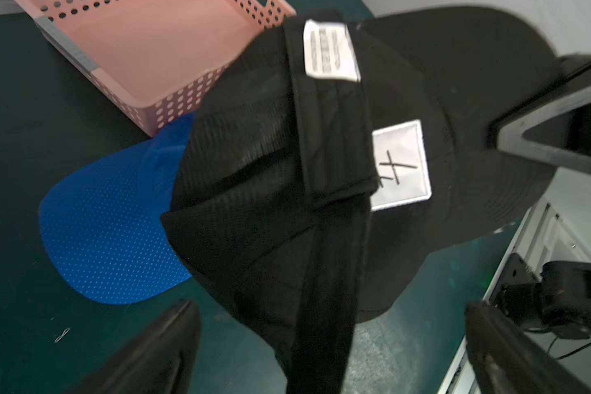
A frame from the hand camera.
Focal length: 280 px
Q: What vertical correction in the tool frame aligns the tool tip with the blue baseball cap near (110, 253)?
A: 11.3 centimeters down
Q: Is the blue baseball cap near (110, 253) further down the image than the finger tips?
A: no
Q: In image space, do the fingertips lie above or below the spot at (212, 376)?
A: above
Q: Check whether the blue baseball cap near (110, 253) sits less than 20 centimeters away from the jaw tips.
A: no
